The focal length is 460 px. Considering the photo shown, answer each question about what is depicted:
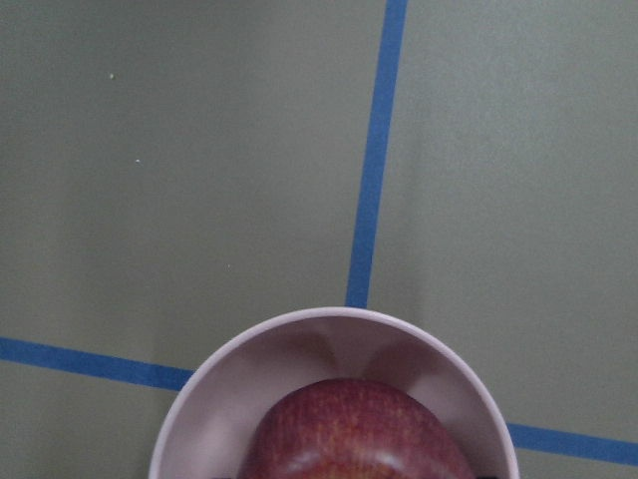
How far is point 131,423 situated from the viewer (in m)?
0.202

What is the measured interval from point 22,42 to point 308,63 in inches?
5.46

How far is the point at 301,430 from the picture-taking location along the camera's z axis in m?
0.148

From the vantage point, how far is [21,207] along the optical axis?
0.214 m

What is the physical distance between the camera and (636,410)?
205mm

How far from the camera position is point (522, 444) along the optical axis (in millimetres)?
204

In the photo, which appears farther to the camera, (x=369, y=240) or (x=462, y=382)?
(x=369, y=240)

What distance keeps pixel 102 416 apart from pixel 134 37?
0.577 feet

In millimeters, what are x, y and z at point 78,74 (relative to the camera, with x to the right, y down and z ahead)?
(-115, -80, 220)

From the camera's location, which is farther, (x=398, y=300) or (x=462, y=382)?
(x=398, y=300)

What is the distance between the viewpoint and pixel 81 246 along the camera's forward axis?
212mm

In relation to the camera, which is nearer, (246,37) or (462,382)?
(462,382)

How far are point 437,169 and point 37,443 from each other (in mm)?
217

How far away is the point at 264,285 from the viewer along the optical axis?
210mm

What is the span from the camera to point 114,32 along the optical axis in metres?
0.222

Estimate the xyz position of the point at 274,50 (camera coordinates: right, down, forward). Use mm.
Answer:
(-21, -91, 221)

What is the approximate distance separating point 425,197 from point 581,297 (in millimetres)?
84

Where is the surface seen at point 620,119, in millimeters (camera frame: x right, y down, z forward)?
(143, -58, 218)

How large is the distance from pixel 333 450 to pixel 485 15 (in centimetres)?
20.6

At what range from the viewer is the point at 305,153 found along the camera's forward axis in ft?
0.709

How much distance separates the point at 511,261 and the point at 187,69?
0.176 m
